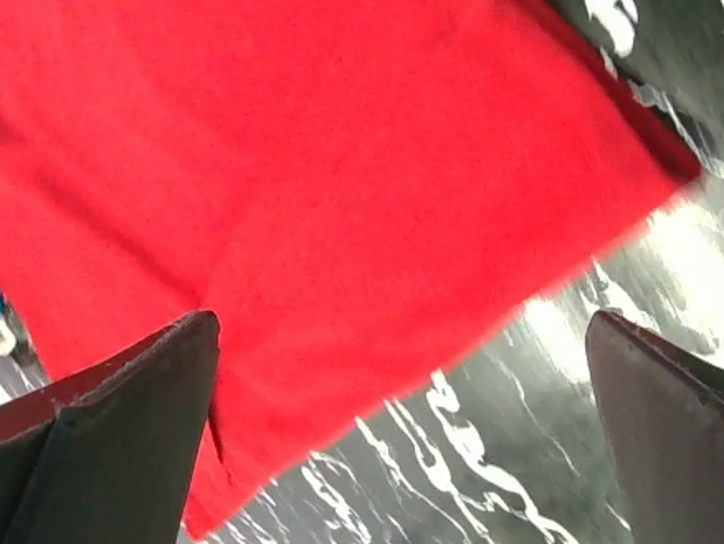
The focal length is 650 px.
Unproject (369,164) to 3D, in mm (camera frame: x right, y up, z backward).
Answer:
(4, 48, -286)

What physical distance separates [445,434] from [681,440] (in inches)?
10.67

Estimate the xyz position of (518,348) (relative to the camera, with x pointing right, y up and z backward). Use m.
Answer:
(0.072, -0.035, -0.293)

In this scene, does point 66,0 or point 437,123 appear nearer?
point 437,123

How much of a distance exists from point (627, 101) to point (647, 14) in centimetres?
2.9

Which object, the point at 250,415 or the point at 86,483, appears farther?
the point at 250,415

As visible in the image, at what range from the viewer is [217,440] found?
0.539 meters

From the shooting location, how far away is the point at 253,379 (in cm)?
44.4

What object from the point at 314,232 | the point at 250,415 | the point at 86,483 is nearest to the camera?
the point at 86,483

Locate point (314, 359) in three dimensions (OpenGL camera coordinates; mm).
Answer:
(-27, -52, -391)

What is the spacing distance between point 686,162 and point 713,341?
72 mm

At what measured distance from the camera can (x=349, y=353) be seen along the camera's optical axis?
369 millimetres

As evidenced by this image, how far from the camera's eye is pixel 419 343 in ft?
1.081

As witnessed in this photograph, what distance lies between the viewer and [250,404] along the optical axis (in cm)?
46.7

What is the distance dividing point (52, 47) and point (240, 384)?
0.242 m

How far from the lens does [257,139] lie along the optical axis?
320 mm

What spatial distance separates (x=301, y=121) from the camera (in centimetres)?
29.6

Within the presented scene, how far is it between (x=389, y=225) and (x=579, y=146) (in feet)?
0.341

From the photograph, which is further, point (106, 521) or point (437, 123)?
point (437, 123)

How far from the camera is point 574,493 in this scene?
32.3 cm

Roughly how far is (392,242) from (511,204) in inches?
2.79

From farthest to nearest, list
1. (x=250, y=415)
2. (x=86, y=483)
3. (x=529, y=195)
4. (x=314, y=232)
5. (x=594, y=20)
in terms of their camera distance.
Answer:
(x=250, y=415) > (x=314, y=232) > (x=529, y=195) > (x=594, y=20) > (x=86, y=483)

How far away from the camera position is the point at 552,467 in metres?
0.323
